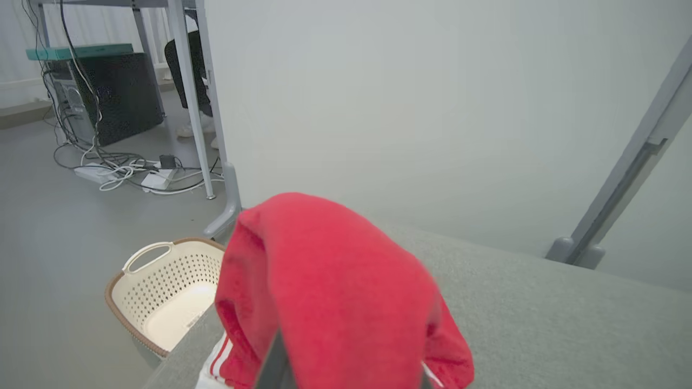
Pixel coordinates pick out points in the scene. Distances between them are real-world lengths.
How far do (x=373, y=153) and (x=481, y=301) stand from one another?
47.3 centimetres

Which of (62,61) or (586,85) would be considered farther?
(62,61)

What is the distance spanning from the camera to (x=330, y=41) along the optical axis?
586 mm

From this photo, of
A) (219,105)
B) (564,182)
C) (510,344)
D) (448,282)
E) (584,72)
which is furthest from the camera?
(219,105)

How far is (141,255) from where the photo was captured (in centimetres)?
67.1

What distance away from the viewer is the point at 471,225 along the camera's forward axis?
0.71 meters

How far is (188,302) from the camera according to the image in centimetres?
66.7

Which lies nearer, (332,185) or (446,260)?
(446,260)

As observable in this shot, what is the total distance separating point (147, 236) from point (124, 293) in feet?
1.39

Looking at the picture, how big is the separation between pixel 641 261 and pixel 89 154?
2300 millimetres

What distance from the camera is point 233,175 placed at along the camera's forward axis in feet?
2.87

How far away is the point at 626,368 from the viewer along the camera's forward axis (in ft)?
0.75

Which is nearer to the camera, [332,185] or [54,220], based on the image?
[332,185]

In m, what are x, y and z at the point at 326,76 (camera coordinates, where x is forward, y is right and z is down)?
(0.629, -0.046, -0.309)

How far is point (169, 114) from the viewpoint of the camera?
6.929 feet

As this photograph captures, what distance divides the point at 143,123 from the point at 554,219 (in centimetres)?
226.9

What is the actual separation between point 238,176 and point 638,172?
102.7cm

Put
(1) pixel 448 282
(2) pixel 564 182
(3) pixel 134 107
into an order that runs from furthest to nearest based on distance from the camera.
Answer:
(3) pixel 134 107 → (2) pixel 564 182 → (1) pixel 448 282

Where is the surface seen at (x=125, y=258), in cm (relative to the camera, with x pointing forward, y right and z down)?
(82.8, -70.0, 16.3)

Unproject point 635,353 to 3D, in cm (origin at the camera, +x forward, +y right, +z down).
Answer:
(24.1, 28.2, 14.3)

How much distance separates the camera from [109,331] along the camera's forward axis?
2.061 feet

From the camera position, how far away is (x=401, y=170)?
0.69 meters

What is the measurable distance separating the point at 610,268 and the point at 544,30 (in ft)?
1.95
